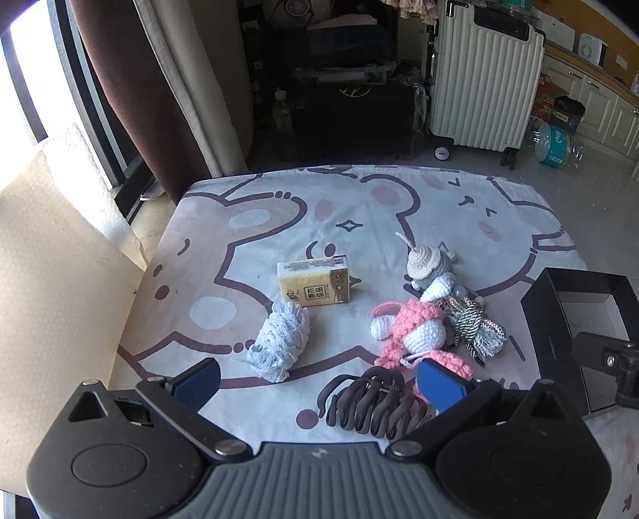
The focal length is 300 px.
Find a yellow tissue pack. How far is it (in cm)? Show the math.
Pixel: (314, 282)
Opposite edges: (279, 286), (349, 278)
Apparent size = √((349 - 279)² + (286 - 278)²) = 70 px
Physical size ≈ 7.3 cm
Depth = focal length × physical size / apparent size = 300 × 7.3 / 70 = 31.3 cm
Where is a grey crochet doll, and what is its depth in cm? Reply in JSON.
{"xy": [427, 264], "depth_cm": 31.1}
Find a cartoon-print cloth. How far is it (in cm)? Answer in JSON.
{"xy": [280, 224], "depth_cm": 42.9}
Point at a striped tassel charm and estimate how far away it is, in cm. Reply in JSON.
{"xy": [477, 331], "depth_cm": 26.9}
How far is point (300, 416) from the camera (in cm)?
27.0
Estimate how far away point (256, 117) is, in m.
0.800
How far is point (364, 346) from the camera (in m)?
0.307
